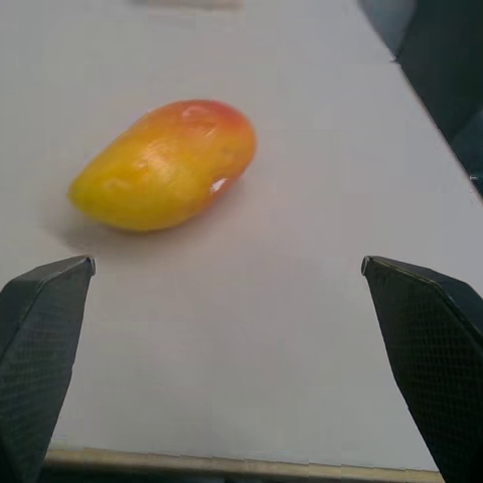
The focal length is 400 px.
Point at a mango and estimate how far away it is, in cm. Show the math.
Position in the image: (164, 164)
Opposite edges: (130, 127), (203, 209)
Size in pixels = √((203 − 130)² + (209 − 127)²) = 110 px
Actual size ≈ 5.7 cm
Depth = focal length × actual size ÷ size in pixels = 400 × 5.7 ÷ 110 = 20.7 cm
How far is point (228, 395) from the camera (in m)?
0.16
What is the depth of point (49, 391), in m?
0.07
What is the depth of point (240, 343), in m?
0.18
